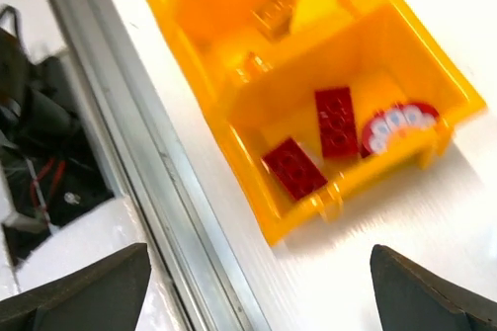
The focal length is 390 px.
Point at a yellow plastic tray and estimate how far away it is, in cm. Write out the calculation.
Position in the image: (255, 76)
Opposite edges: (202, 109), (407, 6)
Apparent size = √((407 - 202)² + (109 - 6)²) = 229 px
True size ≈ 18.2 cm
Depth = focal length · true size / apparent size = 390 · 18.2 / 229 = 31.0 cm
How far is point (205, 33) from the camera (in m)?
0.385
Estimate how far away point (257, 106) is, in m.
0.327
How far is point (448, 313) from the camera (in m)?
0.083
